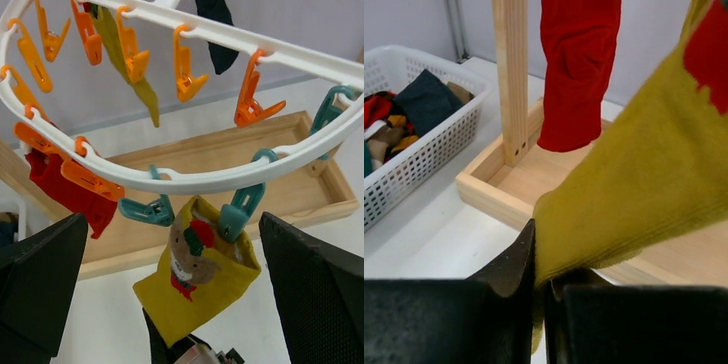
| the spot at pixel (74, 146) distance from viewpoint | 7.6 inches |
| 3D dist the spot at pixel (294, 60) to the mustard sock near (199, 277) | 6.2 inches |
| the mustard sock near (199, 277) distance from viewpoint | 8.6 inches |
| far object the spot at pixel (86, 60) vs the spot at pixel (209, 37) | the spot at pixel (86, 60) |
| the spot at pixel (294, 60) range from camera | 7.1 inches |
